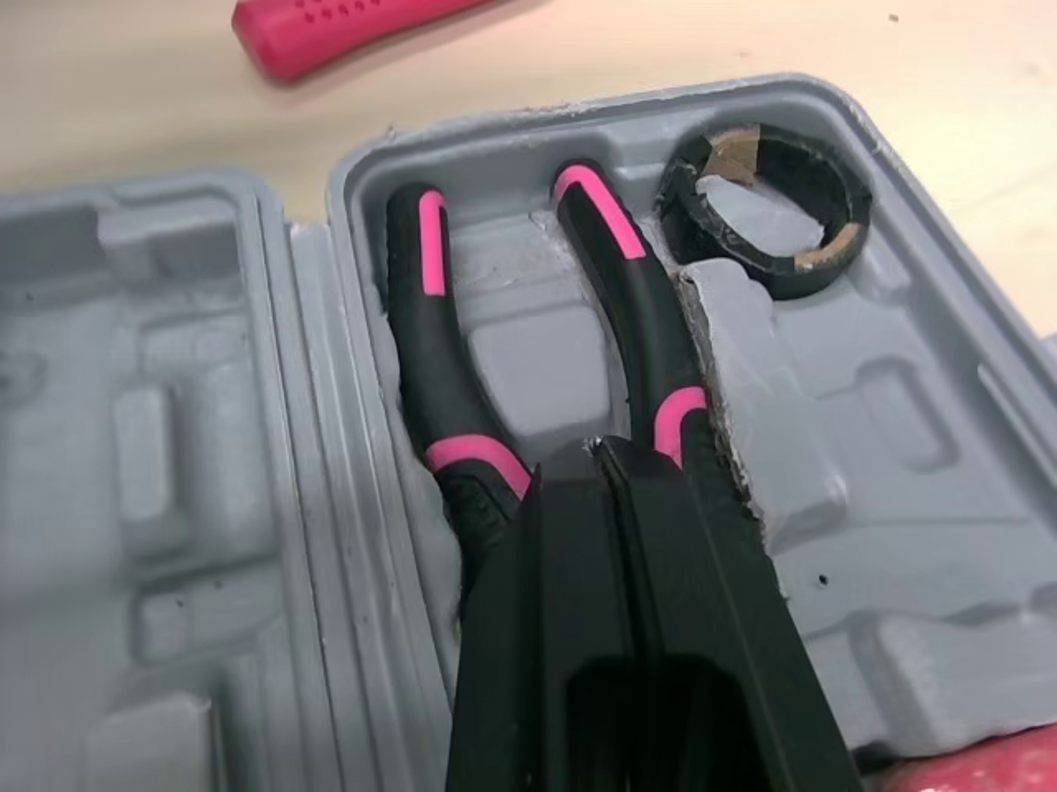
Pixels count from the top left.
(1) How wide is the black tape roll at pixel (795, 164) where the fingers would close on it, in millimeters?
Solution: Looks like 44 millimeters.
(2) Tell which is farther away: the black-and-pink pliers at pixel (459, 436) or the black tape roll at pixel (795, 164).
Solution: The more distant is the black tape roll.
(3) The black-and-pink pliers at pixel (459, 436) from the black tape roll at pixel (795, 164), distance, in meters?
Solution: Roughly 0.10 meters.
